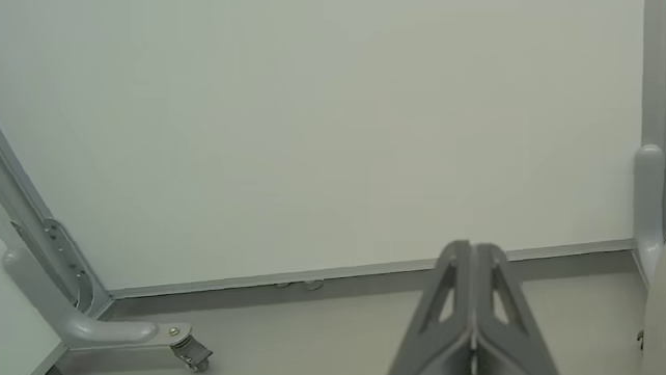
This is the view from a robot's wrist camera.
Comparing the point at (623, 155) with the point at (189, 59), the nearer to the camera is the point at (623, 155).
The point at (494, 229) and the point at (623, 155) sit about 22.1 cm from each other.
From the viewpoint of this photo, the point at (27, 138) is 89.7 cm away.
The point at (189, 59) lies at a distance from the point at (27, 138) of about 31.5 cm.
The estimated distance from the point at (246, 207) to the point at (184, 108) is 17.2 cm.
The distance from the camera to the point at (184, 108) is 80.1 cm.
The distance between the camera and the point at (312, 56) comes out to 71.2 cm.
